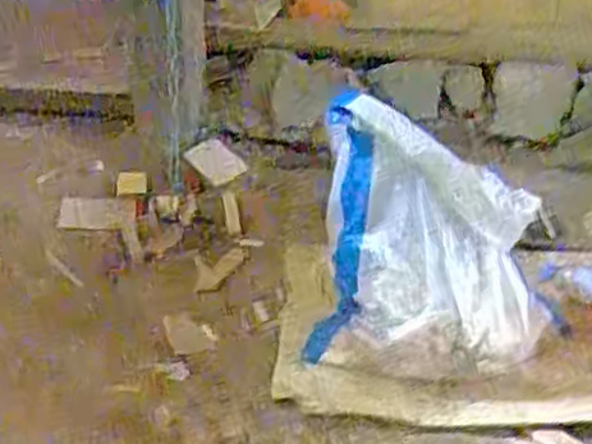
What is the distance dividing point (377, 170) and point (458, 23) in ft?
2.532

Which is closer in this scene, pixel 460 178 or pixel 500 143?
pixel 460 178

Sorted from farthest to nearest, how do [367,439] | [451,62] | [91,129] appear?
[451,62], [91,129], [367,439]

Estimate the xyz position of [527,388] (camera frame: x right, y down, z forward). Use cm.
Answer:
(30.2, 21.8, 118.9)

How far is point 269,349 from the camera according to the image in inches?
49.29

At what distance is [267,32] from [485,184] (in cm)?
72.3

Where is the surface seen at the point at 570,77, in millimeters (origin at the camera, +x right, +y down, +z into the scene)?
(538, -283, 1812)

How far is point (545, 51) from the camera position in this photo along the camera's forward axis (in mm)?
1867

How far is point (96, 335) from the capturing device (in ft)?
4.346

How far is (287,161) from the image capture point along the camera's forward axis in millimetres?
1827

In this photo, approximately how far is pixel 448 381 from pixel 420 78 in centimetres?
85.7

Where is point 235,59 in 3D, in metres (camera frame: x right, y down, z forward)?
(-0.119, -0.320, 1.769)

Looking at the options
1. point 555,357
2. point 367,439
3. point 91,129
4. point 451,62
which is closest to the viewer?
point 367,439

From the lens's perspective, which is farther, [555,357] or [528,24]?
[528,24]

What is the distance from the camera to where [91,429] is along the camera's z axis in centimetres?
117.0

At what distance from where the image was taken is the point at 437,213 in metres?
1.160

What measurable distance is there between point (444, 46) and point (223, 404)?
3.296 ft

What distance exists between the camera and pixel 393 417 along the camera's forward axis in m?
1.118

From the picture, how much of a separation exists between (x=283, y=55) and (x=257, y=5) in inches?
6.26

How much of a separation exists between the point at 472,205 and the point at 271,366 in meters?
0.338

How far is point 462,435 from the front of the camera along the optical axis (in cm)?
109.7

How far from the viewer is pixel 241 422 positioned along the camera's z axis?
112.1cm

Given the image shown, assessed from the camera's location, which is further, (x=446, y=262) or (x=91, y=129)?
(x=91, y=129)
